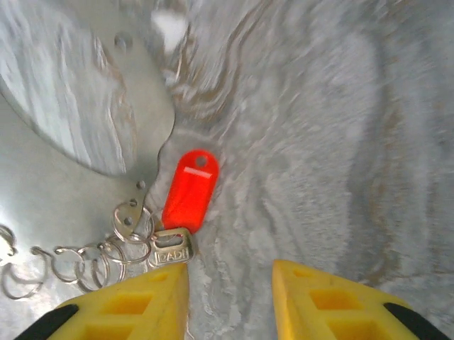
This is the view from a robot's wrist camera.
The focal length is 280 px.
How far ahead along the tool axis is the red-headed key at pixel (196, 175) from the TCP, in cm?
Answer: 6.2
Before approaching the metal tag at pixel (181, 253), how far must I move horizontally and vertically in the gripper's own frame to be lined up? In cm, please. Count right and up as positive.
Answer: -2.6, -3.3
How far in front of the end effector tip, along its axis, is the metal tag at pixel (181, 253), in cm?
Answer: 4.8
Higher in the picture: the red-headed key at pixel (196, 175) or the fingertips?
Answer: the red-headed key at pixel (196, 175)
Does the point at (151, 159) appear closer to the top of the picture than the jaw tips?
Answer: yes
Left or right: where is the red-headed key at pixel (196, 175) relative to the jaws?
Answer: left
